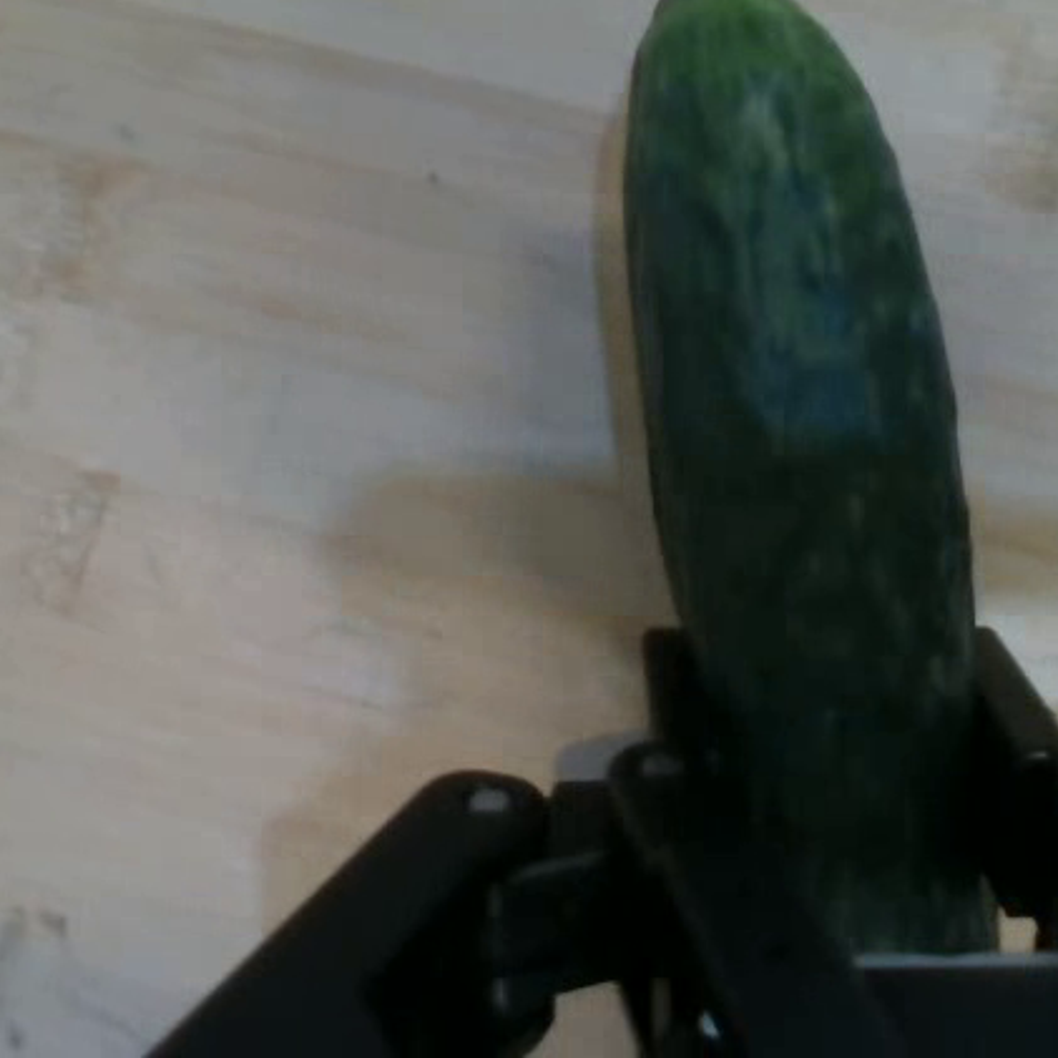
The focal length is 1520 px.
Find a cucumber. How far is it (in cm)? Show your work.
Position in the image: (797, 390)
Opposite edges: (648, 462), (955, 426)
Size in the image = sqrt((955 - 648)^2 + (462 - 426)^2) = 309 px
Actual size: about 3.3 cm
Distance from the camera = focal length * actual size / size in the image = 1520 * 3.3 / 309 = 16.2 cm
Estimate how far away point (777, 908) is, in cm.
10.9
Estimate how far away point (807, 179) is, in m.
0.154
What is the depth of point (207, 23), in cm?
24.7
